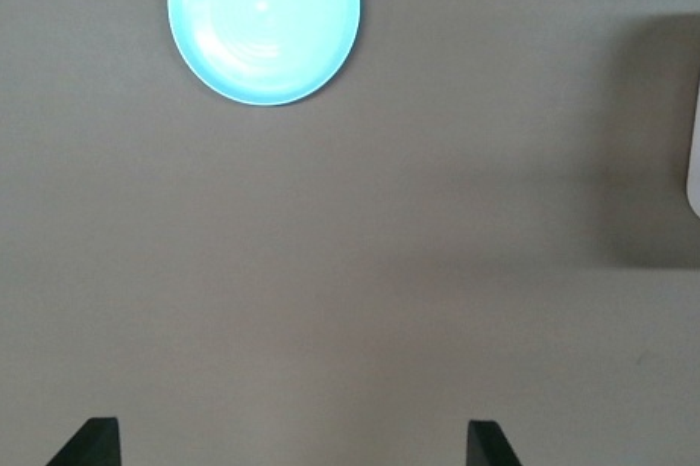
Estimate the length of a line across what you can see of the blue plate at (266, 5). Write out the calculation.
Physical size ≈ 18.2 cm
Edges: (169, 4), (359, 4)
Apparent size = 359 - 169 = 190 px
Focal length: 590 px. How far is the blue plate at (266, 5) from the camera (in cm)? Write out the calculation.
Distance from the camera = focal length · physical size / apparent size = 590 · 18.2 / 190 = 56.5 cm
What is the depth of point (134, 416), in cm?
68.0
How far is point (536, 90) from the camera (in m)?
0.586
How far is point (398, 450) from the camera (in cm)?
67.9
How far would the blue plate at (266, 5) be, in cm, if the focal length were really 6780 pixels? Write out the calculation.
Distance from the camera = focal length · physical size / apparent size = 6780 · 18.2 / 190 = 649.5 cm
